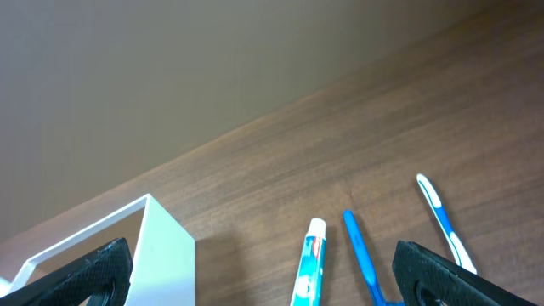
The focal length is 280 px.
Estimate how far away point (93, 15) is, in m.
0.47
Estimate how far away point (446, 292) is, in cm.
7.0
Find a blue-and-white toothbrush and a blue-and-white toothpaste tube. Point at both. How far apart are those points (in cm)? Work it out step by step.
Blue-and-white toothbrush: at (457, 251), depth ≈ 22.9 cm
Blue-and-white toothpaste tube: at (307, 292), depth ≈ 25.0 cm
Offset across the image ≈ 13.1 cm
Depth offset = 25.0 − 22.9 = 2.1 cm
Distance = √(offset across the image² + depth offset²) = √(13.1² + 2.1²) = 13.3 cm
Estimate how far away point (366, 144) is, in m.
0.40
